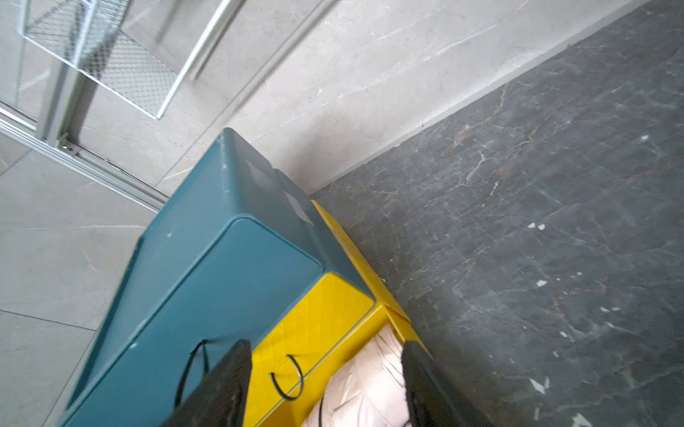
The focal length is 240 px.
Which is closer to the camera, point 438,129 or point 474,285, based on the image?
point 474,285

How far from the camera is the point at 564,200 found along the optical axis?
0.753 ft

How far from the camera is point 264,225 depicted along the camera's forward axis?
5.46 inches

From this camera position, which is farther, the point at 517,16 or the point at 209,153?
the point at 517,16

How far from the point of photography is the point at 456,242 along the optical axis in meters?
0.275

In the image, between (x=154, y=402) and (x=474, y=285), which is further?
(x=474, y=285)

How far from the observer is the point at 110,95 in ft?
1.403

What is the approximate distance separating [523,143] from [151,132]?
626mm

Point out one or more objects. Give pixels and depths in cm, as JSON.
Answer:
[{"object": "shut blue drawer", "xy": [229, 295], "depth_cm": 14.9}]

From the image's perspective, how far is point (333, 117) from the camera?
17.00 inches

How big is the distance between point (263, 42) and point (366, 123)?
202 mm

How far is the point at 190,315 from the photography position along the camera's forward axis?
5.72 inches

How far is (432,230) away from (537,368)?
151mm

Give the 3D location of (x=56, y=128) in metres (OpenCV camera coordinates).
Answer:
(-0.517, -0.152, 0.453)

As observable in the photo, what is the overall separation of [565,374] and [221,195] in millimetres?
275

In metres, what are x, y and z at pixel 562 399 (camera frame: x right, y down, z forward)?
(0.168, 0.124, 0.172)

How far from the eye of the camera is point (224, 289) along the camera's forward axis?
0.478 ft

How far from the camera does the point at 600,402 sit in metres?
0.162
